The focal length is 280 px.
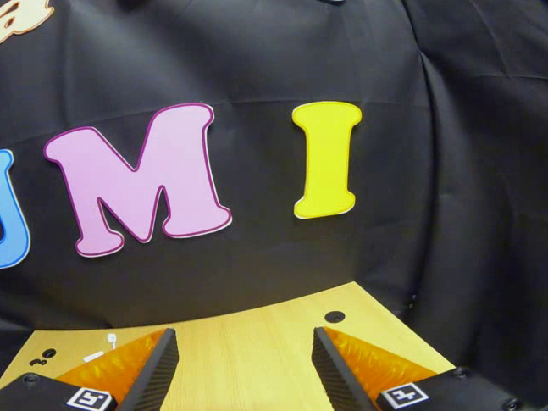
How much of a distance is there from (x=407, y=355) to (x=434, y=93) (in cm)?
79.5

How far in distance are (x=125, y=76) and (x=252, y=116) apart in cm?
27.8

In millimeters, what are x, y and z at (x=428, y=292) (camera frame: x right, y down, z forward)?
(546, 328, 783)

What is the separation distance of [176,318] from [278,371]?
0.325 meters

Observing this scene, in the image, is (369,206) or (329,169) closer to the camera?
(329,169)

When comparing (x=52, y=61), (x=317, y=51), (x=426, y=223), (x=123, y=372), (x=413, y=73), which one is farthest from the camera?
(x=426, y=223)

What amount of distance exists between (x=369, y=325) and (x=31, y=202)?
84.1cm

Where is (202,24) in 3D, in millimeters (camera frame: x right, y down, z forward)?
(-132, -438, 437)

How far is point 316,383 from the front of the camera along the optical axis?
42.5 centimetres

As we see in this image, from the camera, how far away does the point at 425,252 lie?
0.806 metres

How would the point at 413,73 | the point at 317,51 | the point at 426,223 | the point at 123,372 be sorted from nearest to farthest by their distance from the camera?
the point at 123,372, the point at 317,51, the point at 413,73, the point at 426,223

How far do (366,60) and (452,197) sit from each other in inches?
20.05

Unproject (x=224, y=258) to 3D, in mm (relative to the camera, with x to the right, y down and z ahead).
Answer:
(-112, 138, 611)

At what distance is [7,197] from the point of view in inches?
14.49

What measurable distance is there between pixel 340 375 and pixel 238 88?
1.817 ft

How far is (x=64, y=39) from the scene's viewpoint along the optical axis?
1.080ft

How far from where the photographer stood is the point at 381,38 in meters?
0.583

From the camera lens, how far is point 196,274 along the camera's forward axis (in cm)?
60.2

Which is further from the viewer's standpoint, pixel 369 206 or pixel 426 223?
pixel 426 223

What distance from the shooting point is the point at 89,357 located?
1.629ft

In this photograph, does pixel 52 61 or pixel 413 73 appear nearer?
pixel 52 61

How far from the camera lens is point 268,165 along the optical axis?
0.575 metres

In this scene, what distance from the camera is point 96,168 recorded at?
44.3cm
